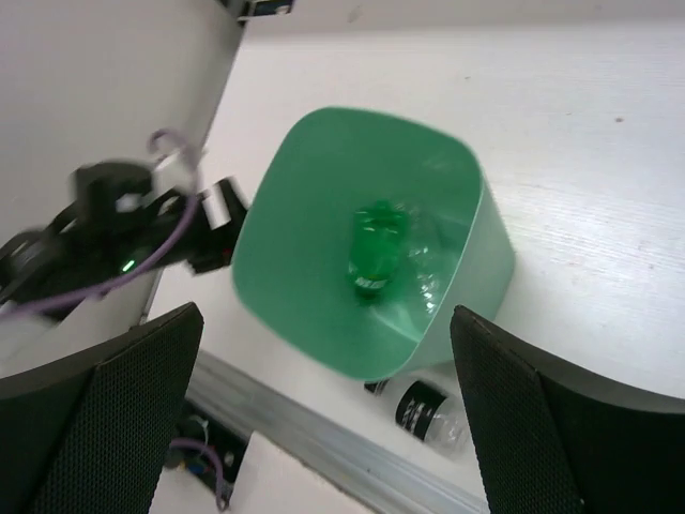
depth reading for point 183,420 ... 68 cm.
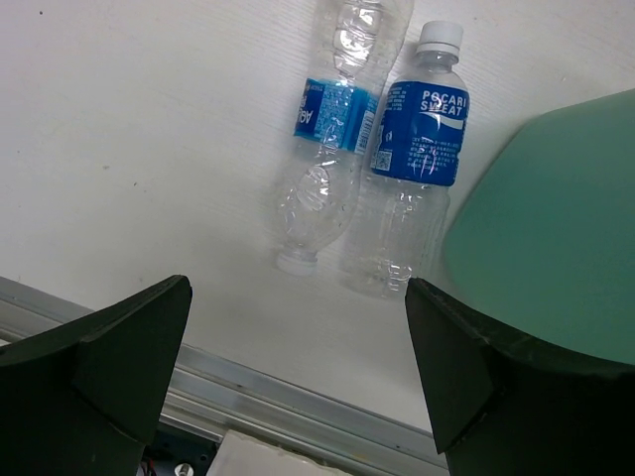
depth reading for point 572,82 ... 32 cm.
